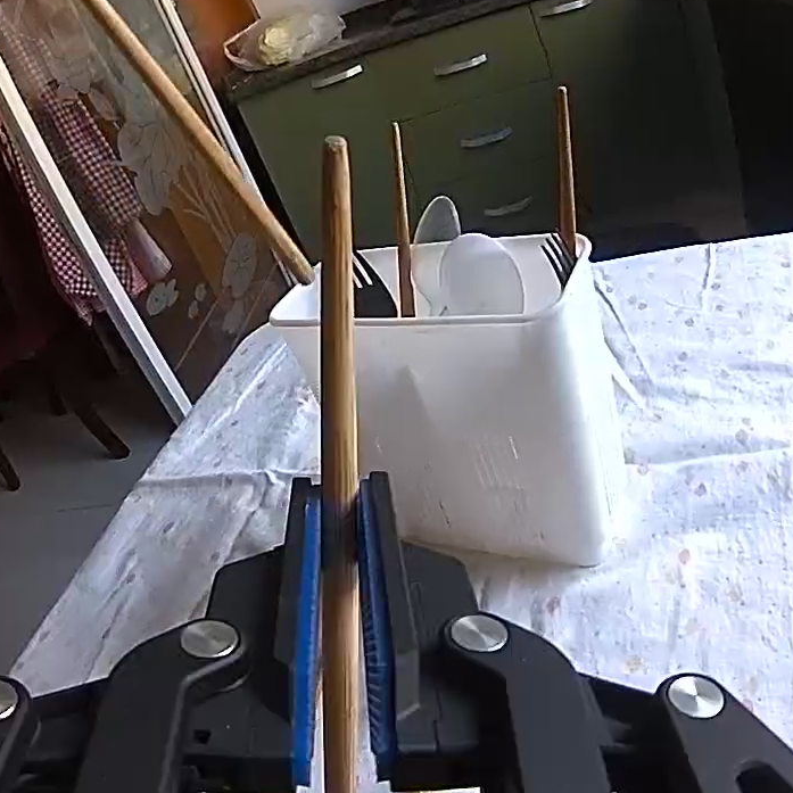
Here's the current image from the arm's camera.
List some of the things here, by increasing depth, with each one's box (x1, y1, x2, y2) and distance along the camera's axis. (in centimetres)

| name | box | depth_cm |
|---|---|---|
| white plastic container | [270, 237, 625, 565] | 29.0 |
| white plastic spoon | [440, 233, 526, 316] | 30.9 |

